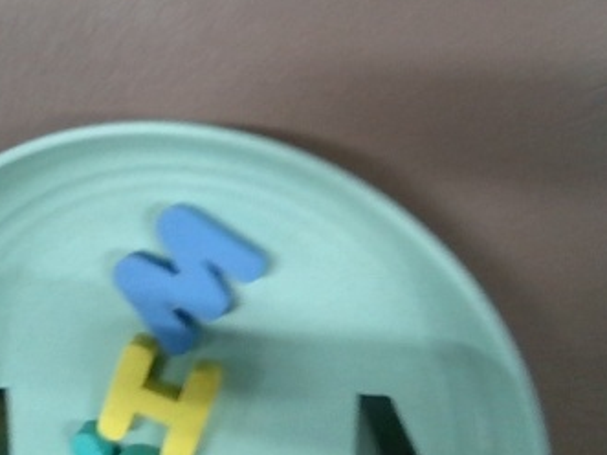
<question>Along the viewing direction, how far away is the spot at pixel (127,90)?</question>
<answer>I'd say 19.7cm.</answer>
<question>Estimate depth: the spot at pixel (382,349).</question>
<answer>The depth is 20.1cm.</answer>
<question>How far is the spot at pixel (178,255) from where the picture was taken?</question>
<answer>19.7cm, roughly.</answer>
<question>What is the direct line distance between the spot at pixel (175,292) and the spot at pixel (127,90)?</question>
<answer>Roughly 5.9cm in a straight line.</answer>
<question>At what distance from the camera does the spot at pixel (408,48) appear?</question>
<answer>The depth is 19.0cm.</answer>
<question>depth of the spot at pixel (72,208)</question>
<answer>Roughly 19.6cm.</answer>
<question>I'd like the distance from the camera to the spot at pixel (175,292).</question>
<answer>Depth: 20.0cm.</answer>
